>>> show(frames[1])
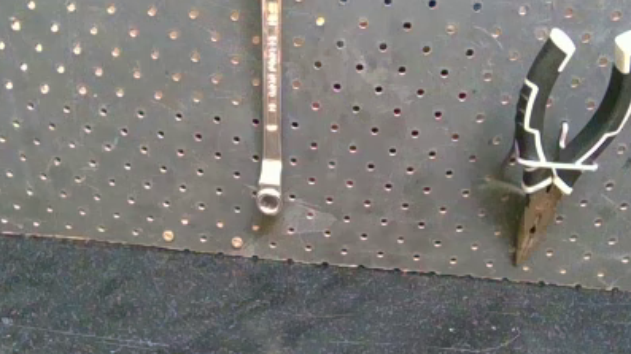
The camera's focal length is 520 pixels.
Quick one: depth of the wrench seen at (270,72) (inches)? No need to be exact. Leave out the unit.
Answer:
13
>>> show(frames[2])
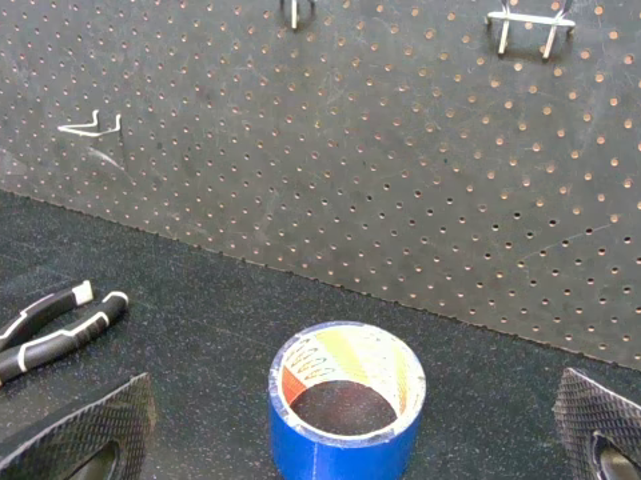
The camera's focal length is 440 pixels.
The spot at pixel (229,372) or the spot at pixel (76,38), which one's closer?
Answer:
spot at pixel (229,372)
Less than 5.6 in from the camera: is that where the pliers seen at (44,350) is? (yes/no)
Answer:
No.
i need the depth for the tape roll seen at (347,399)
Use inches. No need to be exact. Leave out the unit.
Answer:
12
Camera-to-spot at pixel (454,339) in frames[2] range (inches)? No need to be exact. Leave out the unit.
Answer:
14
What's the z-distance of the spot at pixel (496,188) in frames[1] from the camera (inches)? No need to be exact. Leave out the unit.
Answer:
14
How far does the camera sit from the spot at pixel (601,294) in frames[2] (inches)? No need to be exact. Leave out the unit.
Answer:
12
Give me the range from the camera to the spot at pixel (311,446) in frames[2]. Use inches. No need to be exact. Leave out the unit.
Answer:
8
